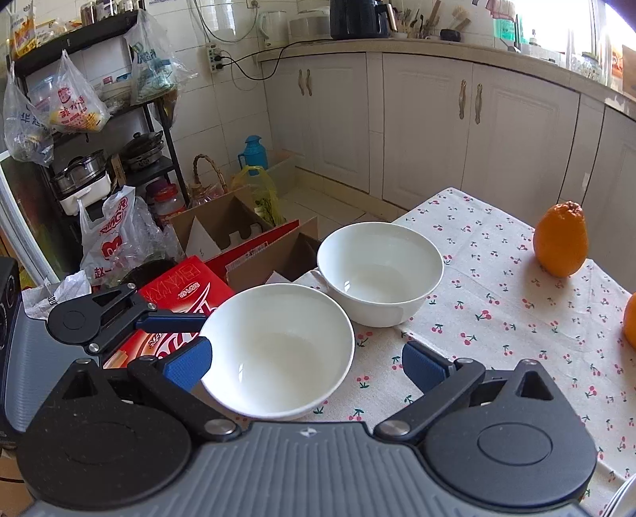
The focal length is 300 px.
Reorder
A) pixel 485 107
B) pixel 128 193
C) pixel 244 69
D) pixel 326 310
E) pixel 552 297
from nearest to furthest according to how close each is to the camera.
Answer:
pixel 326 310 → pixel 552 297 → pixel 485 107 → pixel 128 193 → pixel 244 69

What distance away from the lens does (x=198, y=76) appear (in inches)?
48.78

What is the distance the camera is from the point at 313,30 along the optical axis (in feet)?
3.660

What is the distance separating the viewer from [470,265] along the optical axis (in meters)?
0.310

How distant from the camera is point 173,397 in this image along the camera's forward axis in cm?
6.7

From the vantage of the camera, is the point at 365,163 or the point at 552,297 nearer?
the point at 552,297

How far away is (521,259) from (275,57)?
154.8cm

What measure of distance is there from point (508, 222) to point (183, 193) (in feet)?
4.124

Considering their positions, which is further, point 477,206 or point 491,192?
point 491,192

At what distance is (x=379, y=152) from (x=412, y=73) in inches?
15.78

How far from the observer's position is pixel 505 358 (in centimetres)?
21.9

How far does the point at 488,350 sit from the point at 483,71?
91.7 centimetres

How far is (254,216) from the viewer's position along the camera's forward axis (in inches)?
38.51

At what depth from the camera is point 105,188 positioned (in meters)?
0.941

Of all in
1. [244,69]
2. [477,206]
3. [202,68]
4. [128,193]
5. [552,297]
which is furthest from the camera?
[244,69]

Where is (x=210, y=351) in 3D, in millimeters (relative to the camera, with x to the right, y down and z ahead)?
(-45, 36, 129)

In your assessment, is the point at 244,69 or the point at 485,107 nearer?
the point at 485,107

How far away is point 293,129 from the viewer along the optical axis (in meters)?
1.545

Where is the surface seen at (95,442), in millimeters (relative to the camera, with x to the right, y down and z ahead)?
(-43, 34, 41)

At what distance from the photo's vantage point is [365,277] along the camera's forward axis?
30.4cm

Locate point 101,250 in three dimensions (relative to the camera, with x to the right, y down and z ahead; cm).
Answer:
(-78.0, -8.7, 91.9)

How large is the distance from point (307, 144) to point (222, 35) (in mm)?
817

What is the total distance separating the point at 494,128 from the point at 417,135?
0.322 metres
